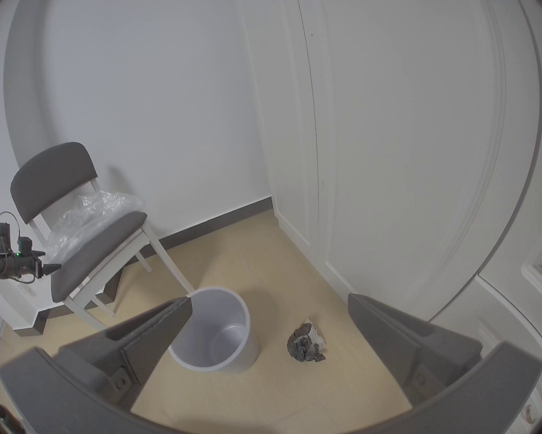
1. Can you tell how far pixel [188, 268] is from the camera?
roughly 83.9 cm
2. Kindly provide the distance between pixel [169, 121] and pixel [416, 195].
roughly 95.4 cm
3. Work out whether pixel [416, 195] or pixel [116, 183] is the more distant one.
pixel [116, 183]
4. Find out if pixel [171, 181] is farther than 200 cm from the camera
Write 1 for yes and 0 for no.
0
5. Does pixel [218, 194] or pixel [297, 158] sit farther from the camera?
pixel [218, 194]
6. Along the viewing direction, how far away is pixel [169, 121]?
roughly 67.3 cm
